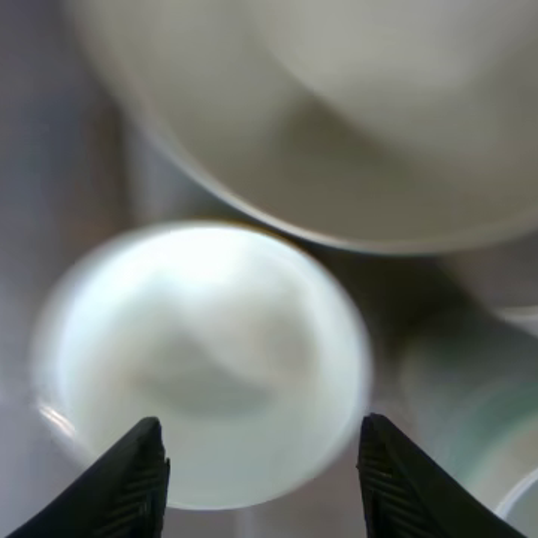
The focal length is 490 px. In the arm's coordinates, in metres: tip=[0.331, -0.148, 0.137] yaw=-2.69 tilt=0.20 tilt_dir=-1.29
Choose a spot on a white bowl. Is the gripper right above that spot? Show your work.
White bowl: pixel (201, 331)
Going straight down, the gripper lands at: (255, 269)
Offset right in the image ≈ -0.026 m
Offset up in the image ≈ -0.031 m
Image right, in the arm's axes = (cos(yaw), sin(yaw)) = (cos(-2.69), sin(-2.69)) = (-0.900, -0.436)
Image up, in the arm's axes = (-sin(yaw), cos(yaw)) = (0.436, -0.900)
Move = offset right × image right + offset up × image up = -0.026 × (-0.900, -0.436) + (-0.031) × (0.436, -0.900) = (0.010, 0.039) m
Goal = tip + move = (0.331, -0.148) + (0.010, 0.039) = (0.341, -0.109) m
Length of the move = √(0.010² + 0.039²) = 0.040 m
Lined up (within 0.02 m)? 0.040 ≥ 0.02, so no
